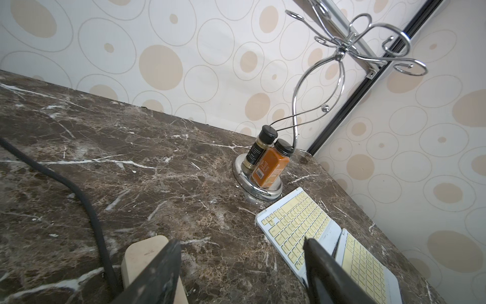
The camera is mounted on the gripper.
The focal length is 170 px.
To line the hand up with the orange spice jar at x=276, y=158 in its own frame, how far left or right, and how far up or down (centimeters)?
Go 7.4 centimeters right and 8.6 centimeters down.
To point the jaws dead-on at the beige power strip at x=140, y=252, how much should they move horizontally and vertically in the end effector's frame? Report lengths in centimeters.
You'd move 11.0 centimeters left and 8.8 centimeters down.
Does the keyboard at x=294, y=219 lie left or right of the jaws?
Right for the keyboard at x=294, y=219.
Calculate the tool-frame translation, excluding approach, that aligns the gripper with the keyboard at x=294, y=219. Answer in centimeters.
Shift 12.6 centimeters right and 22.5 centimeters down.
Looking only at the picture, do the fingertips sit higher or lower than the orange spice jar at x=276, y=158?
The fingertips are lower in the picture.
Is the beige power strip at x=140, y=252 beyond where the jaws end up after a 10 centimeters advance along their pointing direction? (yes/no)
no
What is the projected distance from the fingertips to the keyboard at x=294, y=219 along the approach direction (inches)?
Approximately 9.0 inches.
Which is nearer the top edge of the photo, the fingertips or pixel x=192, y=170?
Pixel x=192, y=170 is nearer the top of the photo than the fingertips.
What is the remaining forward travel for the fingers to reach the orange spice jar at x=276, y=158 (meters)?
Looks like 0.250 meters.
